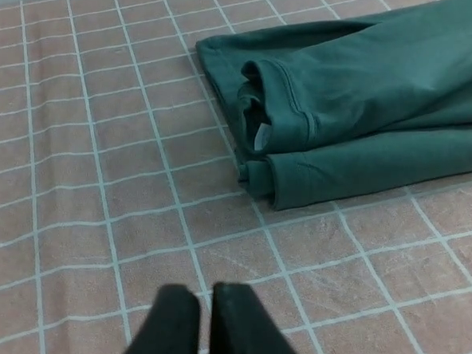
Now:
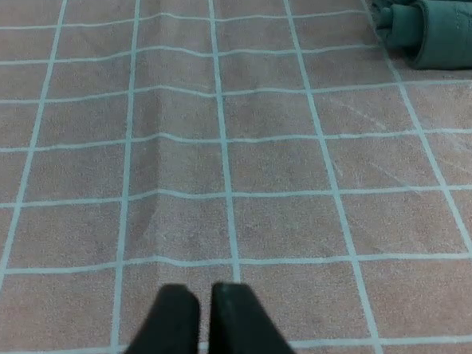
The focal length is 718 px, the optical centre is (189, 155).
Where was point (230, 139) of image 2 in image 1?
[129, 309]
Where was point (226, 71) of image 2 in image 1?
[119, 238]
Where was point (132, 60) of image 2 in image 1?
[35, 241]
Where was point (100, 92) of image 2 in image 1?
[10, 281]
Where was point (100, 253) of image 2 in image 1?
out of view
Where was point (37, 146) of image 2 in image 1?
out of view
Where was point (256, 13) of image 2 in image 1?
[138, 172]
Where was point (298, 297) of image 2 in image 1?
out of view
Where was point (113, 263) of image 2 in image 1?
out of view
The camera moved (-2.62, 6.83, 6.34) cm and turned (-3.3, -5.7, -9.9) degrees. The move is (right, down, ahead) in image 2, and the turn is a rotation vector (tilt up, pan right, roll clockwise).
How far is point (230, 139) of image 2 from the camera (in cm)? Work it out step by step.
Same point in image 1: (129, 309)
Lens distortion: small
Without the rotation = (129, 309) rotated by (3.3, 5.7, 9.9) degrees = (179, 259)
Disparity in y = 259 - 139 = 120 px
Pixels from centre = 259 - 155 = 104 px
Depth = (focal length × move down - pixels from centre × move ahead) / disparity = (718 × 6.83 - 104 × 6.34) / 120 = (4903.94 - 659.36) / 120 = 4244.58 / 120 = 35.4 cm
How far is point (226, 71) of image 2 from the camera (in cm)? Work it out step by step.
Same point in image 1: (119, 238)
Lens distortion: small
Without the rotation = (119, 238) rotated by (3.3, 5.7, 9.9) degrees = (181, 189)
Disparity in y = 189 - 71 = 118 px
Pixels from centre = 189 - 155 = 34 px
Depth = (focal length × move down - pixels from centre × move ahead) / disparity = (718 × 6.83 - 34 × 6.34) / 118 = (4903.94 - 215.56) / 118 = 4688.38 / 118 = 39.7 cm
